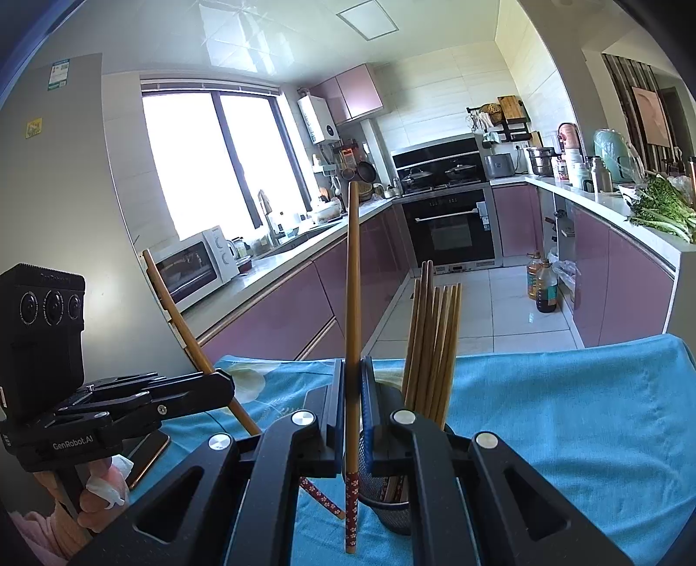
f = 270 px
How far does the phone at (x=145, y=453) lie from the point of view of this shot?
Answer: roughly 33.8 cm
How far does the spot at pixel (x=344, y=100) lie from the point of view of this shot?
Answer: roughly 220.0 cm
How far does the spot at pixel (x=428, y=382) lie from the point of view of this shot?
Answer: roughly 19.0 cm
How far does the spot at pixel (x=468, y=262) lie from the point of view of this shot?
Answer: roughly 228.3 cm
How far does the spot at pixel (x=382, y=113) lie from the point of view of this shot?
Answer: roughly 232.0 cm
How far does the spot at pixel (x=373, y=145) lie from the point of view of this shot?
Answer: roughly 256.5 cm
